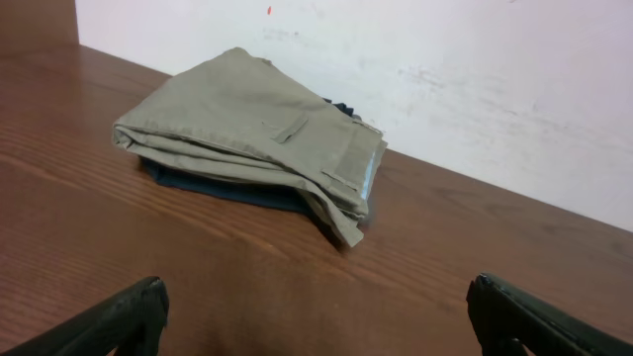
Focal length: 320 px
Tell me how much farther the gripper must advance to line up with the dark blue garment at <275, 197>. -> 25.9 centimetres
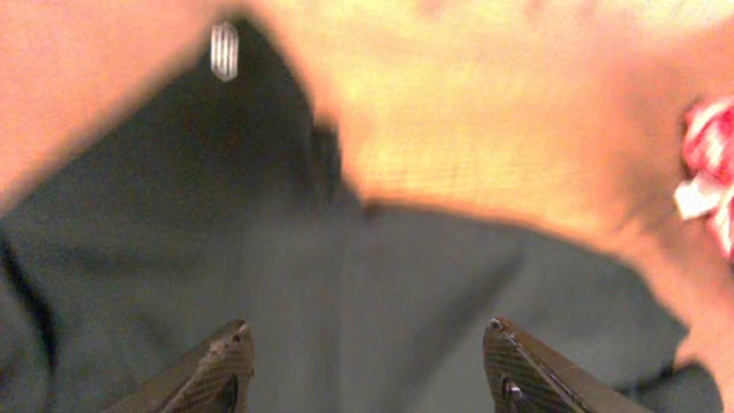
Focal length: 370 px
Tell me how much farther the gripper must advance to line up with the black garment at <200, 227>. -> 12.8 centimetres
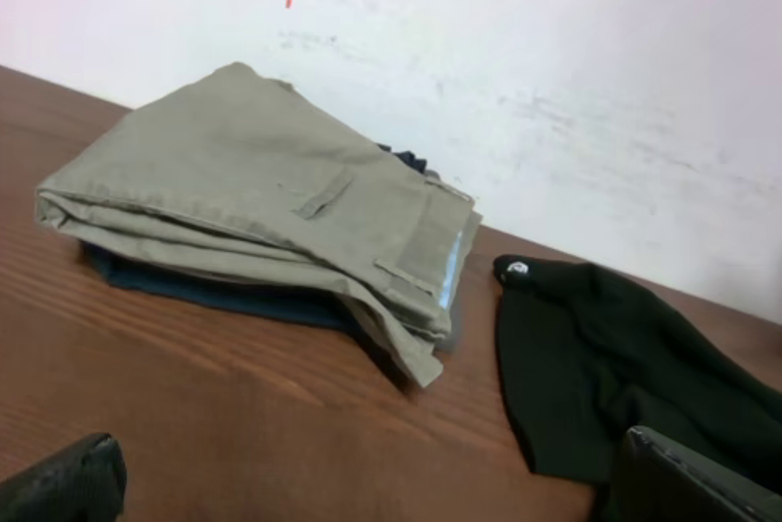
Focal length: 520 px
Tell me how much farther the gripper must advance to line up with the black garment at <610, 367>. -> 27.0 centimetres
